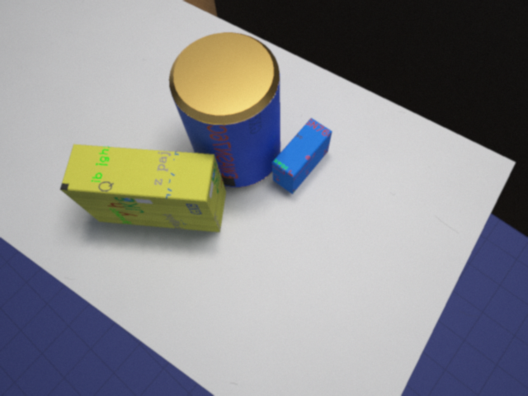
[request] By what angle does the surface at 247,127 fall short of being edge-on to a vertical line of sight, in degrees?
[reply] 0
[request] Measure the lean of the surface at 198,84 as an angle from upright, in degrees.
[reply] 90
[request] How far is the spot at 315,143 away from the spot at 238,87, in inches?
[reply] 3.6
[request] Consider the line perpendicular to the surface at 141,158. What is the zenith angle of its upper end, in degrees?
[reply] 0
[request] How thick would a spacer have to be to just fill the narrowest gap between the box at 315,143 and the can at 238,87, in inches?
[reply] 0.2
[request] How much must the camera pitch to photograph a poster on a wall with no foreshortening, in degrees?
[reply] 68
